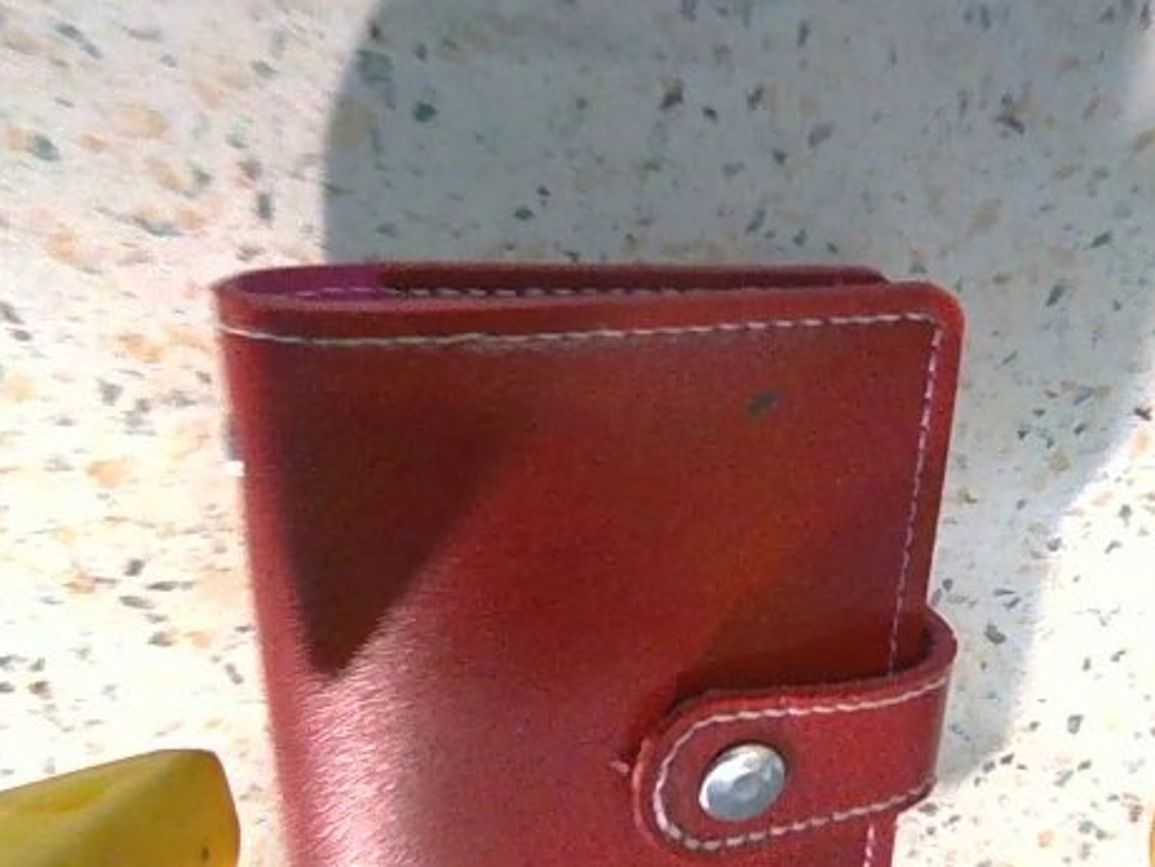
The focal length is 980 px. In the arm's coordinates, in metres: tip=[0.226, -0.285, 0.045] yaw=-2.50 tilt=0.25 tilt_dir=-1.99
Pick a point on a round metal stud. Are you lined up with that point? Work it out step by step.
Round metal stud: pixel (745, 778)
Going straight down, the gripper lands at: (668, 742)
Gap right in the picture ≈ 0.009 m
Gap up in the picture ≈ -0.005 m
Picture right, in the arm's axes = (cos(yaw), sin(yaw)) = (cos(-2.50), sin(-2.50)) = (-0.801, -0.598)
Picture up, in the arm's axes = (-sin(yaw), cos(yaw)) = (0.598, -0.801)
Move = gap right × picture right + gap up × picture up = 0.009 × (-0.801, -0.598) + (-0.005) × (0.598, -0.801) = (-0.010, -0.001) m
Goal = tip + move = (0.226, -0.285) + (-0.010, -0.001) = (0.216, -0.286) m
Distance to move = √((-0.010)² + (-0.001)²) = 0.010 m
Lined up (within 0.02 m)? 0.010 < 0.02, so yes
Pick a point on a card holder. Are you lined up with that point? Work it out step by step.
Card holder: pixel (590, 524)
Going straight down, the gripper lands at: (668, 742)
Gap right in the picture ≈ -0.007 m
Gap up in the picture ≈ 0.025 m
Picture right, in the arm's axes = (cos(yaw), sin(yaw)) = (cos(-2.50), sin(-2.50)) = (-0.801, -0.598)
Picture up, in the arm's axes = (-sin(yaw), cos(yaw)) = (0.598, -0.801)
Move = gap right × picture right + gap up × picture up = -0.007 × (-0.801, -0.598) + 0.025 × (0.598, -0.801) = (0.021, -0.016) m
Goal = tip + move = (0.226, -0.285) + (0.021, -0.016) = (0.247, -0.301) m
Distance to move = √(0.021² + (-0.016)²) = 0.026 m
Lined up (within 0.02 m)? 0.026 ≥ 0.02, so no
